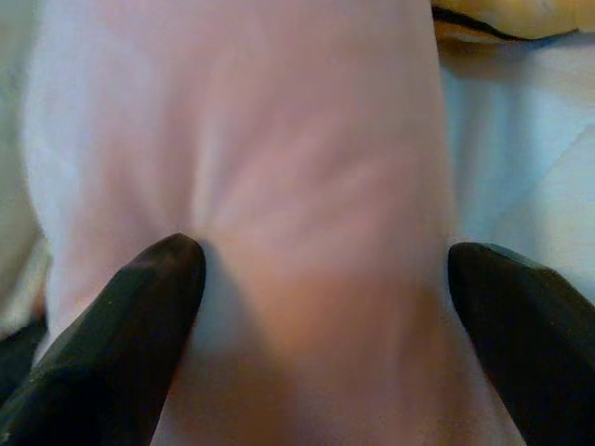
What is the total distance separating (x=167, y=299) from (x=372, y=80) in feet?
0.23

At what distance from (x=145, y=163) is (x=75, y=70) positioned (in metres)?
0.03

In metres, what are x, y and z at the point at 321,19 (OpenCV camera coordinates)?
(0.006, -0.049, 0.090)

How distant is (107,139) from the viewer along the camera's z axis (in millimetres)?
103

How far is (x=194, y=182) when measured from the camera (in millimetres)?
102

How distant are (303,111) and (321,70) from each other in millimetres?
11

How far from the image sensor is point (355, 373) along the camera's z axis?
0.09m

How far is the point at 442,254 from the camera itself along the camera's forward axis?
0.326 ft

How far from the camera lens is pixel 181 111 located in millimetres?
98

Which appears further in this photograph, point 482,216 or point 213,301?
point 482,216

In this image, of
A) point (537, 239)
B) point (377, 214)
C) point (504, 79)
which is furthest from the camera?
point (504, 79)

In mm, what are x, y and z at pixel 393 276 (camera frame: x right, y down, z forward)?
(24, 13, 90)

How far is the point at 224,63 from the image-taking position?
0.09 metres

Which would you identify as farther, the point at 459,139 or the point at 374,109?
the point at 459,139

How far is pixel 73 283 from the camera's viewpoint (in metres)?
0.10

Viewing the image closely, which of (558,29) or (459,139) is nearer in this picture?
(558,29)

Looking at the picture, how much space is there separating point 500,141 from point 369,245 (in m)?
0.09

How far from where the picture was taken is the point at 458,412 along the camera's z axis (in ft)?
0.29

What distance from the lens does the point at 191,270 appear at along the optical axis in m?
0.09

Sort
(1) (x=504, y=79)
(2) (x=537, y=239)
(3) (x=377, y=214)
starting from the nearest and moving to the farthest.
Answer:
(3) (x=377, y=214), (2) (x=537, y=239), (1) (x=504, y=79)

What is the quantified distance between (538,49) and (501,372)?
128 mm

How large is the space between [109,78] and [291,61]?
0.163ft

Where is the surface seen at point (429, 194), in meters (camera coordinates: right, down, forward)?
(0.035, -0.007, 0.099)
